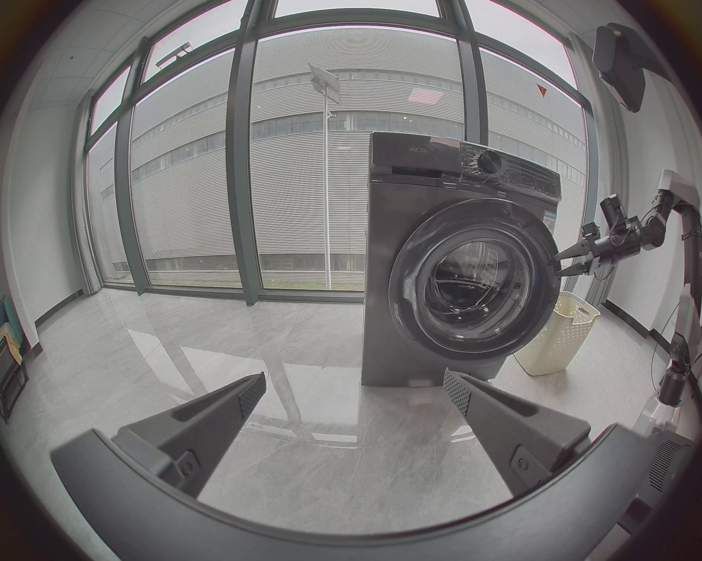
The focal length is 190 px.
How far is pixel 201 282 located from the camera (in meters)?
1.402

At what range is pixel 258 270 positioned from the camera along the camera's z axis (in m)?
1.305

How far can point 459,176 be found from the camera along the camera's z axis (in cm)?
37.2

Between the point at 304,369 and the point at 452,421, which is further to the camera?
the point at 304,369

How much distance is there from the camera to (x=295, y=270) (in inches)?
52.08

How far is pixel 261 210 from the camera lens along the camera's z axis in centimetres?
116.2

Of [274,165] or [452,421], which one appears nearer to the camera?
[452,421]

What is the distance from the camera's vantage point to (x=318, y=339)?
0.964 meters

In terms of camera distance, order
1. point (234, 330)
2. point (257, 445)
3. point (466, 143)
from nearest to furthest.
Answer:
point (466, 143) → point (257, 445) → point (234, 330)

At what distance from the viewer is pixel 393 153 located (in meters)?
0.369

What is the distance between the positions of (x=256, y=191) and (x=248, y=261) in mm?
474

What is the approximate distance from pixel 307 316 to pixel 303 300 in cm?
18.6

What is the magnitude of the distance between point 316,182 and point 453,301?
1009 millimetres

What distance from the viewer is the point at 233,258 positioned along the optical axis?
4.223 ft

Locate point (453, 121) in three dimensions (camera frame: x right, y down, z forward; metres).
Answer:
(0.651, -1.000, 0.878)

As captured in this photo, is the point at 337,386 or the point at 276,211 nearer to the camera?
the point at 337,386

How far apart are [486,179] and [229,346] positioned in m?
1.240

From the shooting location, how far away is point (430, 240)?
45.2 cm

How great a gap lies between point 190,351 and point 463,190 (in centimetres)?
134.1

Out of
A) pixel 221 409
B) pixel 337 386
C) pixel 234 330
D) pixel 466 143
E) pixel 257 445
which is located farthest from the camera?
pixel 234 330

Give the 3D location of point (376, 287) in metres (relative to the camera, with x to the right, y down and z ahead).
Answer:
(0.071, 0.021, 0.511)

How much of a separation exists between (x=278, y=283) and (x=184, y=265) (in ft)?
3.087

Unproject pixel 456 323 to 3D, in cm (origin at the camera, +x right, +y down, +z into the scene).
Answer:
(34.1, 13.7, 55.2)
